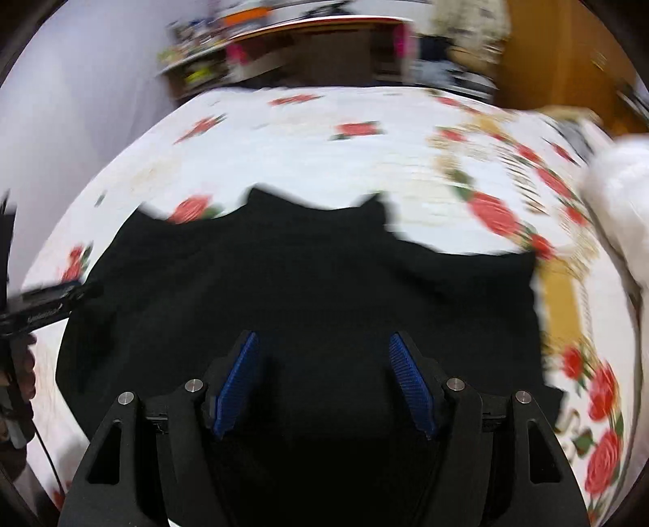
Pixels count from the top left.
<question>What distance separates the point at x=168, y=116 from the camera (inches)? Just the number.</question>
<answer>27.8</answer>
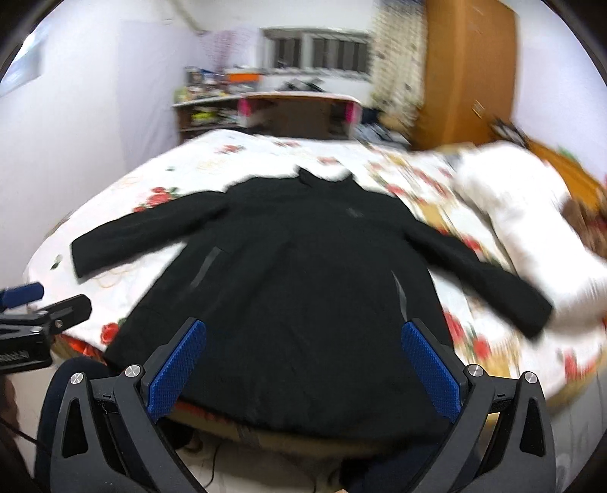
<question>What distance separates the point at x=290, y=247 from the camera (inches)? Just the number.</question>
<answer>18.0</answer>
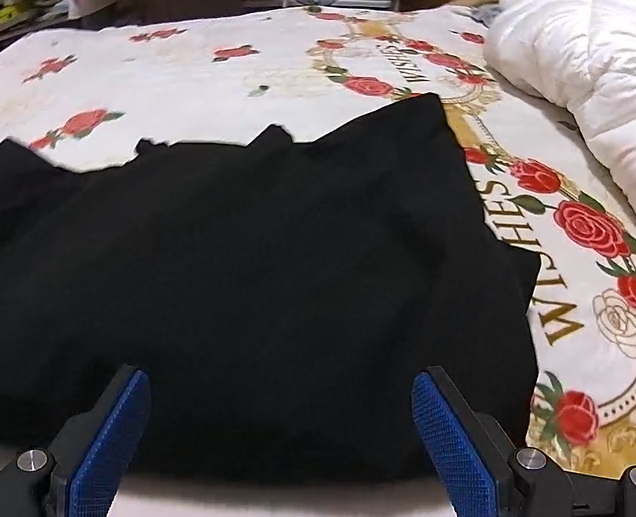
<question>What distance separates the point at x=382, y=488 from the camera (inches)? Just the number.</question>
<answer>10.4</answer>
